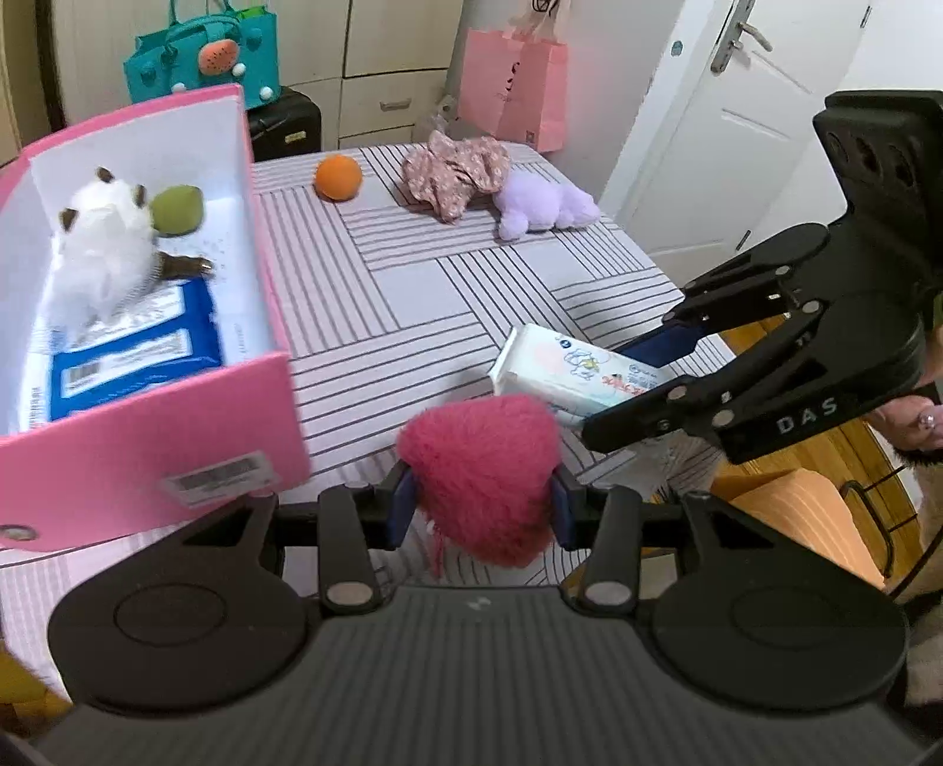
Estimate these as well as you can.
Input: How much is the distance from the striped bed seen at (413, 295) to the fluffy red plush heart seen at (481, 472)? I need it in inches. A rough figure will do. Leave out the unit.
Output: 8
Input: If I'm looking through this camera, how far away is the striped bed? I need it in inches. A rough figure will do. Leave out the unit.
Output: 12
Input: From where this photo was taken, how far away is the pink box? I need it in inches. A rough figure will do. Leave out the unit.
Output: 5
